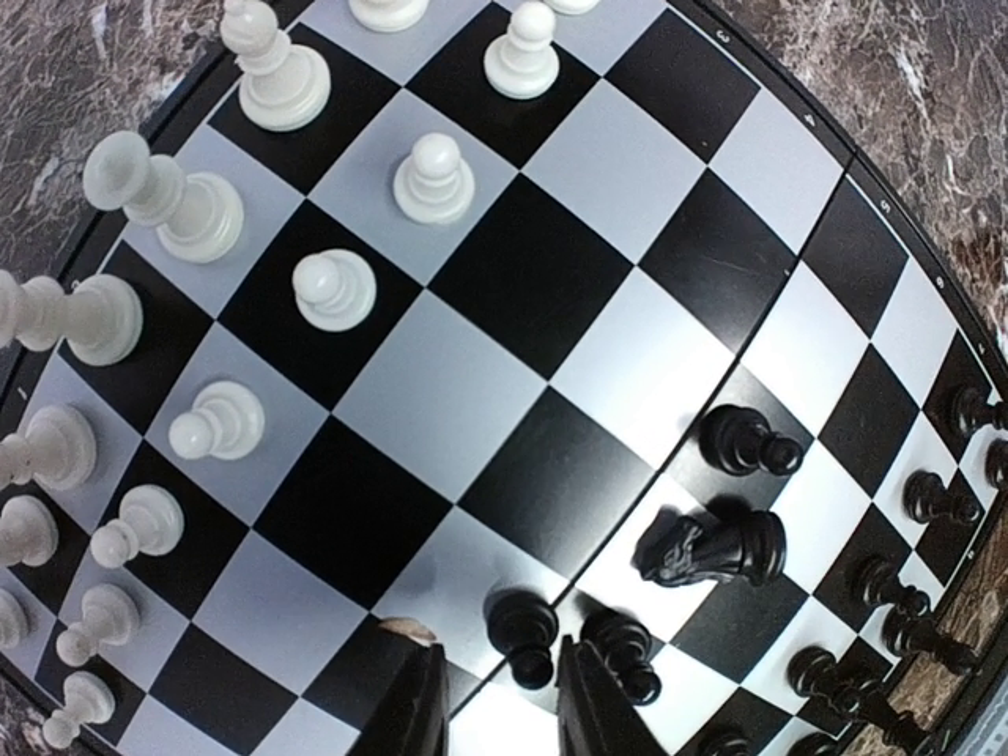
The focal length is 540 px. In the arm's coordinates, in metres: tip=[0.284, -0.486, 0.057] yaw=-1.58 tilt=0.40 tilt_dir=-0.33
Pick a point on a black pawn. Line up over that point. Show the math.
Black pawn: pixel (523, 626)
Going straight down, the gripper lands at: (495, 636)
Error right in the image ≈ 0.007 m
Error up in the image ≈ 0.002 m
Image right, in the arm's axes = (cos(yaw), sin(yaw)) = (cos(-1.58), sin(-1.58)) = (-0.009, -1.000)
Image up, in the arm's axes = (-sin(yaw), cos(yaw)) = (1.000, -0.009)
Move = error right × image right + error up × image up = 0.007 × (-0.009, -1.000) + 0.002 × (1.000, -0.009) = (0.002, -0.007) m
New position = tip + move = (0.284, -0.486) + (0.002, -0.007) = (0.286, -0.493) m
Distance to move = √(0.002² + (-0.007)²) = 0.007 m
Already lined up (within 0.02 m)? 0.007 < 0.02, so yes
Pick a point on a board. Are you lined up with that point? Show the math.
Board: pixel (678, 248)
Going straight down, the gripper lands at: (495, 636)
Error right in the image ≈ 0.043 m
Error up in the image ≈ 0.081 m
Image right, in the arm's axes = (cos(yaw), sin(yaw)) = (cos(-1.58), sin(-1.58)) = (-0.009, -1.000)
Image up, in the arm's axes = (-sin(yaw), cos(yaw)) = (1.000, -0.009)
Move = error right × image right + error up × image up = 0.043 × (-0.009, -1.000) + 0.081 × (1.000, -0.009) = (0.081, -0.044) m
New position = tip + move = (0.284, -0.486) + (0.081, -0.044) = (0.365, -0.530) m
Distance to move = √(0.081² + (-0.044)²) = 0.092 m
Lined up (within 0.02 m)? 0.092 ≥ 0.02, so no
